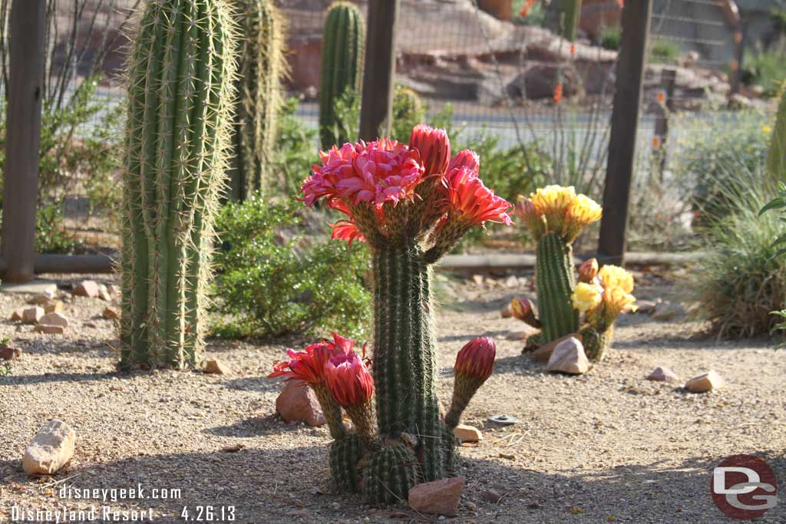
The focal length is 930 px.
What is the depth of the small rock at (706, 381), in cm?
437.9
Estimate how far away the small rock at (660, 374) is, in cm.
459.8
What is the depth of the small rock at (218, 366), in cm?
418.8
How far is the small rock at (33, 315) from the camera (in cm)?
477.0
